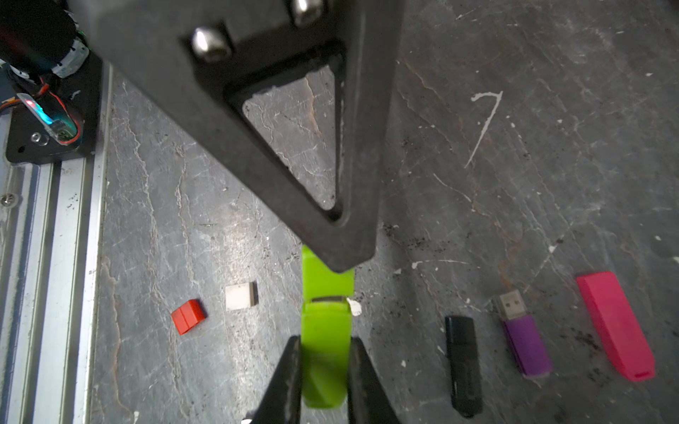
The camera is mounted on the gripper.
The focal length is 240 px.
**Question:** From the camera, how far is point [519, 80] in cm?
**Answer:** 19.3 centimeters.

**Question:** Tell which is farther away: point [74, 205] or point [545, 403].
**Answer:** Point [74, 205].

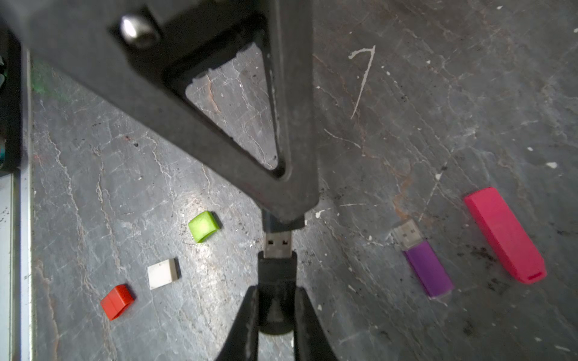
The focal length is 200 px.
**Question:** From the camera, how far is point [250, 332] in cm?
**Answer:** 7.2 centimeters.

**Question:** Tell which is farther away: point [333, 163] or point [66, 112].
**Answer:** Point [66, 112].

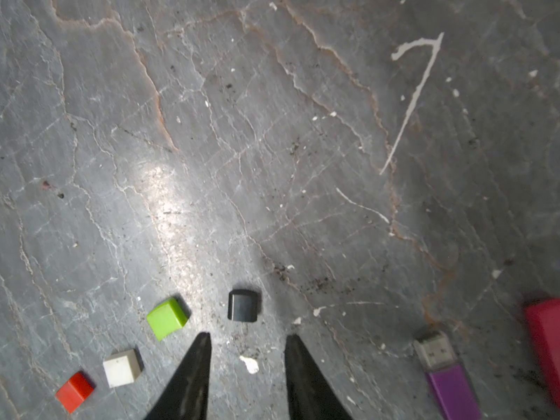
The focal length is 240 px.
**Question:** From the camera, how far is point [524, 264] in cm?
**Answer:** 13.8 centimeters.

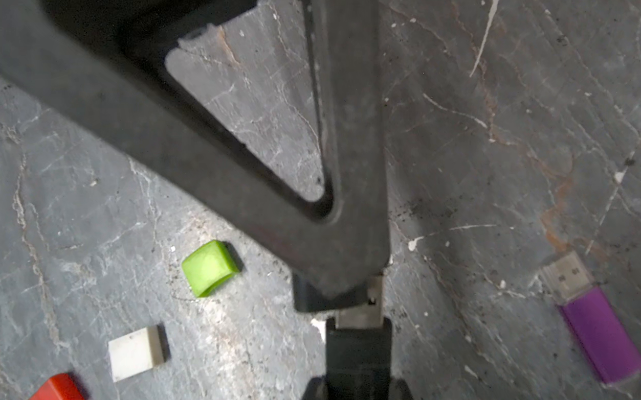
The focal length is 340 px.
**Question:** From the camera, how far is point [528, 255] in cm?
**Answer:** 13.8 centimeters.

